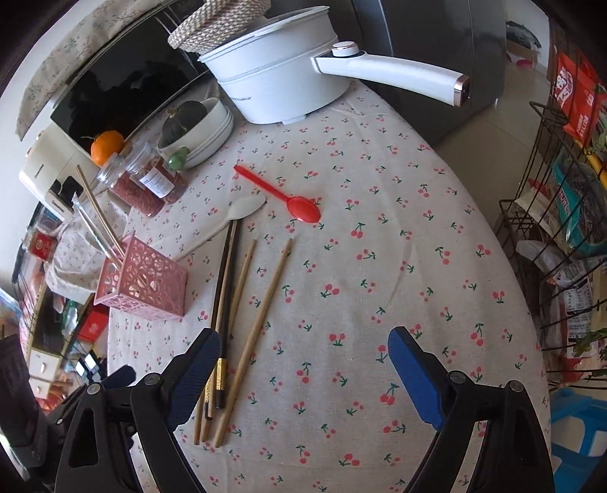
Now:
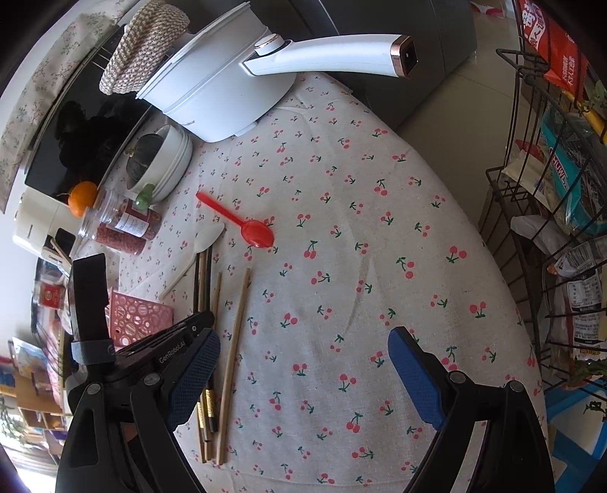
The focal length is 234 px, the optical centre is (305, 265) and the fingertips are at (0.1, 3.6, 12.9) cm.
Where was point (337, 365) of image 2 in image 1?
[377, 336]
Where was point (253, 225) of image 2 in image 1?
[299, 201]
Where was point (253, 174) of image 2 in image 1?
[301, 158]
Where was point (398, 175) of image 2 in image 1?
[438, 184]
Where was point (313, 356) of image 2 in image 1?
[352, 326]
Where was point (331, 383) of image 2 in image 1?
[368, 354]
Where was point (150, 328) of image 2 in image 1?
[162, 286]
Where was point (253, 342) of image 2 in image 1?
[287, 310]
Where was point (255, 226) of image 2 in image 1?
[301, 203]
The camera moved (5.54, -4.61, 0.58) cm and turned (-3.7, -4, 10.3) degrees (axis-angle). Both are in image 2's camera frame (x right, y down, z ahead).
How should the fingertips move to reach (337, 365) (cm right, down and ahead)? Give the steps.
Same point in image 1: (377, 336)
Lens distortion: small
Corrected for the turn = (377, 336) rotated by (3.7, 4, -10.3) degrees = (404, 306)
Disparity in x = 404 − 337 = 67 px
Pixels from centre = 404 − 305 = 99 px
Depth = (focal length × move right − pixels from centre × move ahead) / disparity = (234 × 5.54 − 99 × 0.58) / 67 = (1296.36 − 57.42) / 67 = 1238.94 / 67 = 18.5 cm
Right of the camera ≈ 2.8 cm
Down from the camera ≈ 8.5 cm
From the fingertips = (right, down, depth) − fingertips = (2.8, 8.5, 18.5) − (0.1, 3.6, 12.9) = (2.7, 4.9, 5.6) cm
Is that point where the fingertips would close? no
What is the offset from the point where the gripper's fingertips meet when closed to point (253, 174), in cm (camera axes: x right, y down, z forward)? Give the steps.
Same point in image 1: (301, 158)
Lens distortion: too large to triangulate
Depth by eye ≈ 28.8 cm
Right of the camera ≈ -6.9 cm
Down from the camera ≈ -12.1 cm
From the fingertips = (right, down, depth) − fingertips = (-6.9, -12.1, 28.8) − (0.1, 3.6, 12.9) = (-7.0, -15.7, 15.9) cm
Is that point where the fingertips would close? no
